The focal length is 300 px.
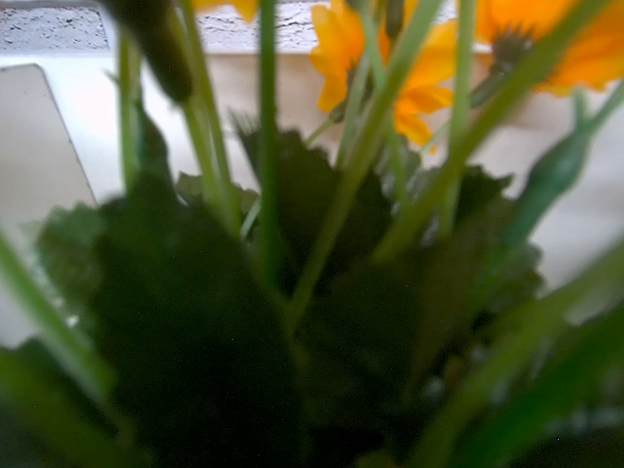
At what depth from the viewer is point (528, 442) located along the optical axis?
0.06m

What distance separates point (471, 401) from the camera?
71 mm

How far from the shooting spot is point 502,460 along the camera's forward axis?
6.0cm

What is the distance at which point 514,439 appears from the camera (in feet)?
0.20

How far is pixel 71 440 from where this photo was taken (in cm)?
5.8

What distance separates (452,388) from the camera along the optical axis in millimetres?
86

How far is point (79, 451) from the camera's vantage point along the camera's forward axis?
58 millimetres

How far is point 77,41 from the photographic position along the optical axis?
270 mm

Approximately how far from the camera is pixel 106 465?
0.196 feet
